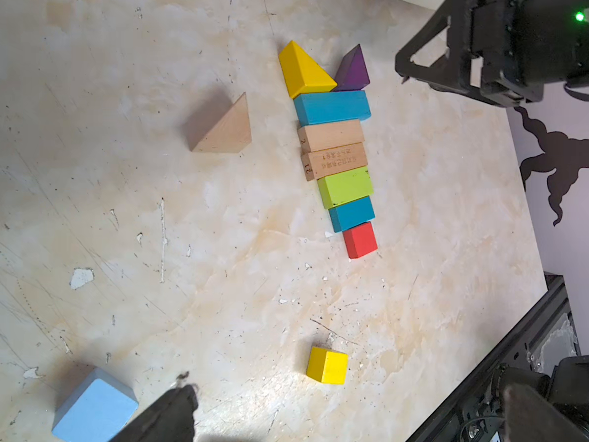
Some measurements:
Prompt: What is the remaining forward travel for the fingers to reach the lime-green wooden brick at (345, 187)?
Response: 10.2 inches.

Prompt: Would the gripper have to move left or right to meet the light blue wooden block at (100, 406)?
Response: Left.

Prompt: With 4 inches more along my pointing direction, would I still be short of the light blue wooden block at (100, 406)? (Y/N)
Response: N.

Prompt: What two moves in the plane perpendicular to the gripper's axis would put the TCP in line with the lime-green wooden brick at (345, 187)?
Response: 0.1 inches right, then 1.5 inches down.

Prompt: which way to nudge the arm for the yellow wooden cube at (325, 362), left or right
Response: Left.

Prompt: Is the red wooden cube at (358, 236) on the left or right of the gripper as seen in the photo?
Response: Right.

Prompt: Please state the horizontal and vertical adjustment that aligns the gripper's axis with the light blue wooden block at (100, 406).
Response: 5.5 inches left, then 3.4 inches down.

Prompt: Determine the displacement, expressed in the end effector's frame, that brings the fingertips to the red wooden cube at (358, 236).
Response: 0.6 inches right, then 3.3 inches down, then 9.4 inches forward.

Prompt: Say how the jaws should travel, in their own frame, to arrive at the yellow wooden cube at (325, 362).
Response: 0.6 inches left, then 5.9 inches down, then 5.7 inches forward.

